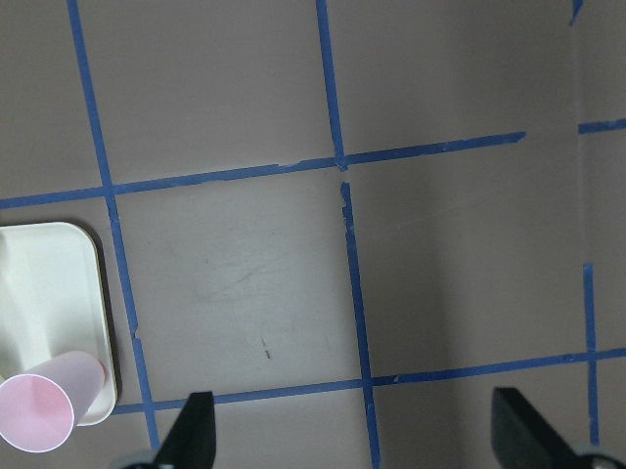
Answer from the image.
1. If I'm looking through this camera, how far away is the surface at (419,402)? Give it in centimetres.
49.3 centimetres
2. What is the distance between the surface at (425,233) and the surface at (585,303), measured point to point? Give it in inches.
7.3 inches
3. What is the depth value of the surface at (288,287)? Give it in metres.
0.477 metres
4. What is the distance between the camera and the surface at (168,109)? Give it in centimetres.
45.3 centimetres
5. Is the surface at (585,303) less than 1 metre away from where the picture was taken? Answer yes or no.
yes
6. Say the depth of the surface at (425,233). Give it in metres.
0.467 metres
